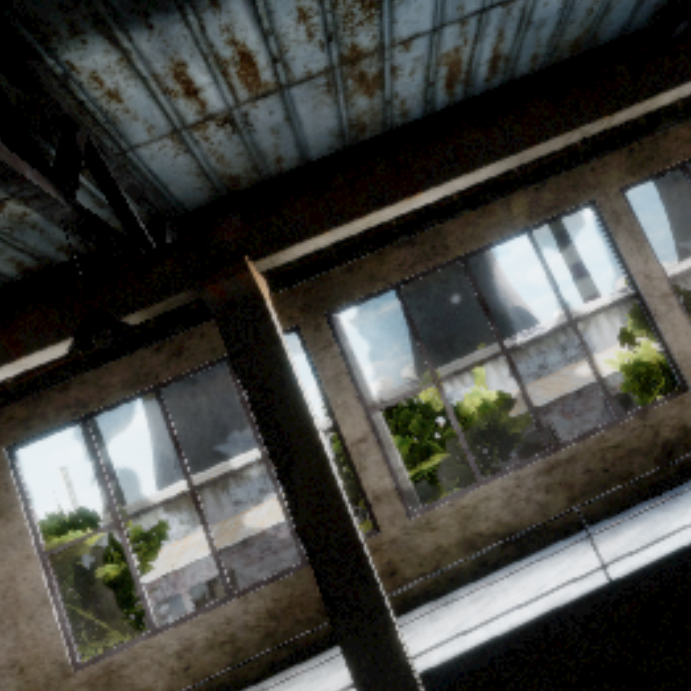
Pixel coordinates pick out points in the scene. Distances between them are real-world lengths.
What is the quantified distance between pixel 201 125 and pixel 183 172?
3.60ft

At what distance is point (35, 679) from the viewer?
406 inches

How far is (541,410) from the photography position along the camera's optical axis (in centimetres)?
3151

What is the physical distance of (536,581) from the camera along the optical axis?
349 inches

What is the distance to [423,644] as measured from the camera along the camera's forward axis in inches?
335

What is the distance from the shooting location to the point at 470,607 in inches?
356

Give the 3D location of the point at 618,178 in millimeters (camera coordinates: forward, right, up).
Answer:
(10493, 3533, 2178)

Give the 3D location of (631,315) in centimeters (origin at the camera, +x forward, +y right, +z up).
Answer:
(2677, 924, 106)

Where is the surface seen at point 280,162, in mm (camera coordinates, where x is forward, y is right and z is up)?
(10335, -790, 2313)

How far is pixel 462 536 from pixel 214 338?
3.77 meters

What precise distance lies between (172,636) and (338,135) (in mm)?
6107

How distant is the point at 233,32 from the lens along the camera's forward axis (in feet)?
23.0

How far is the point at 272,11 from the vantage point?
6920 millimetres

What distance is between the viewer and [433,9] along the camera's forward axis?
7948 millimetres

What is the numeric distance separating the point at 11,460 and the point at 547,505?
251 inches

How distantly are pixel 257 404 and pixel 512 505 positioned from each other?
406 centimetres

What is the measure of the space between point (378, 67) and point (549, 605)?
5546 mm

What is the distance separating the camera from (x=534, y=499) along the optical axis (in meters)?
10.2
